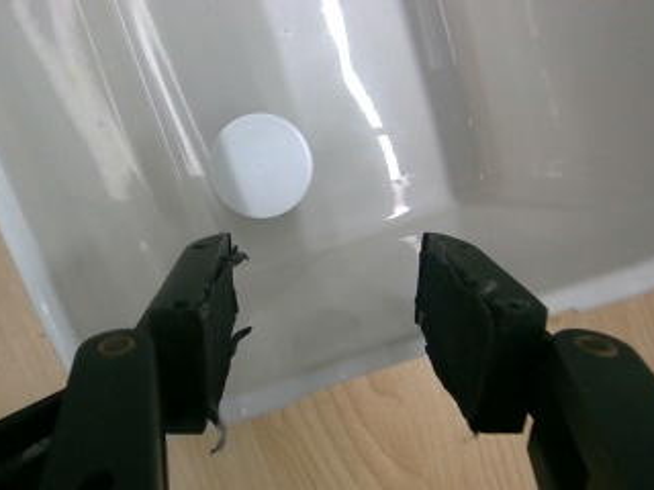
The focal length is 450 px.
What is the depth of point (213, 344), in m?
0.08
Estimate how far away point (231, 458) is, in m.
0.26
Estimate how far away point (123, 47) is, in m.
0.21
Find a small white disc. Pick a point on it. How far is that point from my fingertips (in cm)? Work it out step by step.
Where the fingertips would meet: at (326, 270), depth ≈ 11.2 cm
Small white disc: at (262, 166), depth ≈ 17.2 cm
Forward = object depth − fingertip depth = 17.2 − 11.2 = 6.0 cm
Right of the fingertips ≈ -2.0 cm
Down from the fingertips ≈ -3.7 cm
Total distance = √(forward² + right² + down²) = √(6.0² + (-2.0)² + (-3.7)²) = 7.3 cm
